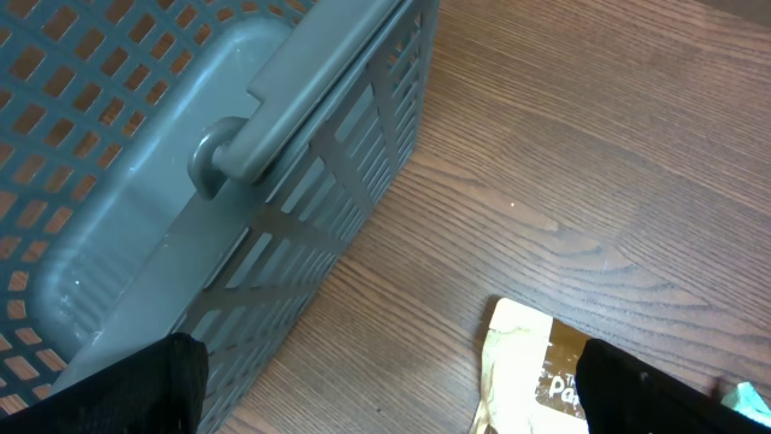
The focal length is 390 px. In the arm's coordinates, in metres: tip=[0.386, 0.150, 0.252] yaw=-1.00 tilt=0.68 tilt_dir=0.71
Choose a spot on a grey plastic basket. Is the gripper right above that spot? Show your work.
Grey plastic basket: pixel (183, 224)
Where the gripper would land: (417, 319)
Error right in the image ≈ -0.063 m
Error up in the image ≈ 0.036 m
Image right, in the arm's axes = (cos(yaw), sin(yaw)) = (cos(-1.00), sin(-1.00)) = (0.540, -0.841)
Image up, in the arm's axes = (-sin(yaw), cos(yaw)) = (0.841, 0.540)
Move = error right · image right + error up · image up = -0.063 · (0.540, -0.841) + 0.036 · (0.841, 0.540) = (-0.004, 0.072) m
New position = tip + move = (0.386, 0.150) + (-0.004, 0.072) = (0.382, 0.222) m
Length of the move = √((-0.004)² + 0.072²) = 0.072 m
Lined up (within 0.02 m)? 0.072 ≥ 0.02, so no
